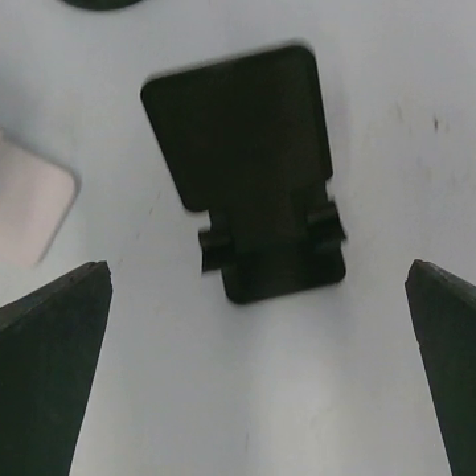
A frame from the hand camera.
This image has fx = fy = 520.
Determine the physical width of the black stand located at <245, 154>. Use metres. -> ~0.067 m
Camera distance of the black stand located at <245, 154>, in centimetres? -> ~21.5 cm
